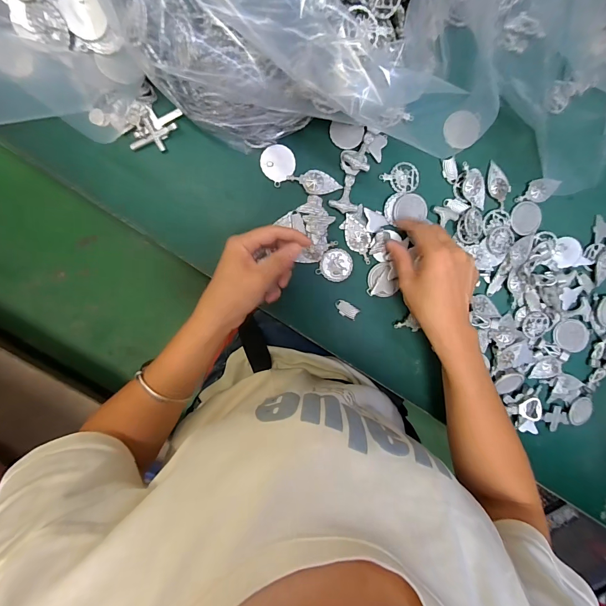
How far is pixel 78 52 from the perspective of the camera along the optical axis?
0.31 meters

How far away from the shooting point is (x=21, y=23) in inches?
11.85

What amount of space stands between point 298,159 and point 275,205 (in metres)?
0.06

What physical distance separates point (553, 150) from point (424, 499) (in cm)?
41.6

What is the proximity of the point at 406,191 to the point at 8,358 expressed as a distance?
1.05m

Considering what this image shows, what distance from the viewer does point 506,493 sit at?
1.090 ft

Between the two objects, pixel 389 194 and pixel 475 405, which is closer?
pixel 475 405

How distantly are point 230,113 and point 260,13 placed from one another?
7.9 centimetres

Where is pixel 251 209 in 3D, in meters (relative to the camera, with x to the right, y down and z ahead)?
(-0.058, -0.106, 0.378)

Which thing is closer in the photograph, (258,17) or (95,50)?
(258,17)

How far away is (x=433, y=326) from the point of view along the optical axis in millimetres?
319

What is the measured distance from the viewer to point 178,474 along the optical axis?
208mm

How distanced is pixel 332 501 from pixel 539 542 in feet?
0.71

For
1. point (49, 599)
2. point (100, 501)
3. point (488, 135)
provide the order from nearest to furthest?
point (49, 599) → point (100, 501) → point (488, 135)

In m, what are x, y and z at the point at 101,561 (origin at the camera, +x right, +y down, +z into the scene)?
(-0.096, 0.123, 0.162)

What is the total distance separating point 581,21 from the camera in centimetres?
34.8

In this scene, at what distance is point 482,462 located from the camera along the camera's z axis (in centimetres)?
34.7

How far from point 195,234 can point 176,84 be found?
144mm

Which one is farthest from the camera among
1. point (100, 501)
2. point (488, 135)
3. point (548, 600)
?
point (488, 135)

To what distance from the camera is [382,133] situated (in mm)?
365

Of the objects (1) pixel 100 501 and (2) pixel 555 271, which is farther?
(2) pixel 555 271

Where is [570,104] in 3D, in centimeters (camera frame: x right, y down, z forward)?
(30.6, -22.7, 37.4)

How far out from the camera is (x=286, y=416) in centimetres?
24.8
